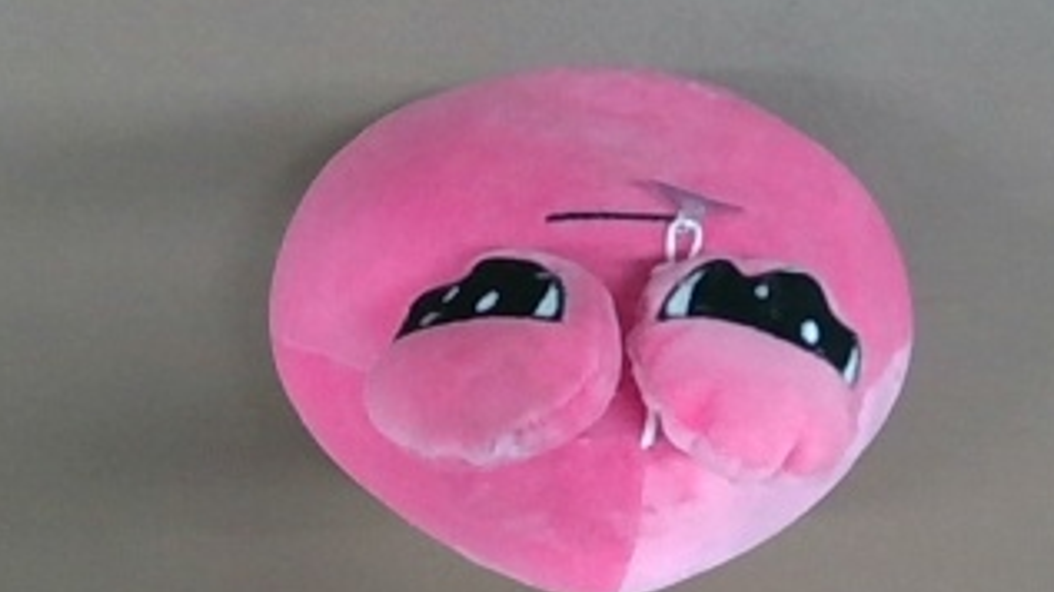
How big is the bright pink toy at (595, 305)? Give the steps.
Actual span ≈ 15.2 cm
Edge pixels: (439, 540), (734, 98)
Span in the image = √((734 - 439)² + (540 - 98)²) = 531 px
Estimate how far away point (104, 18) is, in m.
0.442
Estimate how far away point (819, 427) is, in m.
0.281
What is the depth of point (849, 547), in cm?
48.2
